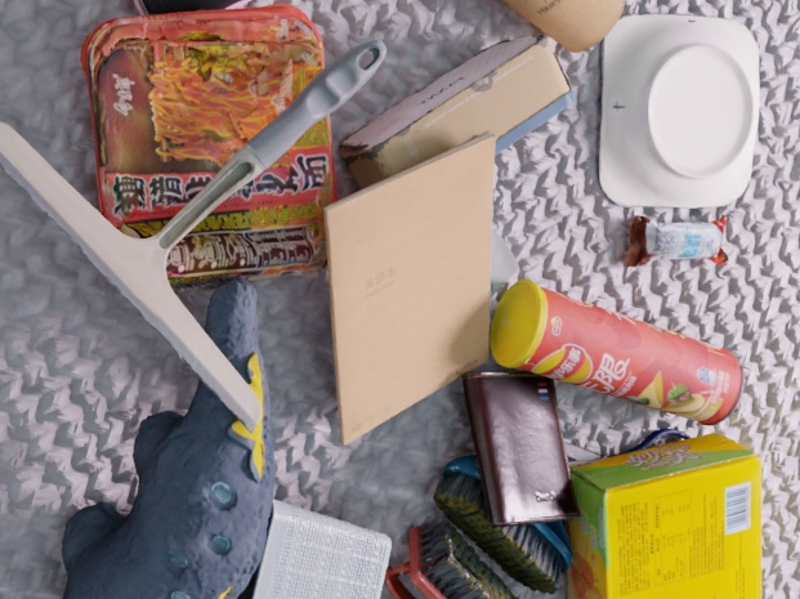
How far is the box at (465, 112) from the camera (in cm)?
88.1
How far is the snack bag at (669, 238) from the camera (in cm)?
101.4
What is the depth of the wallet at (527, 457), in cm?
94.0
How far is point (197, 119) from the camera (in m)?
0.774
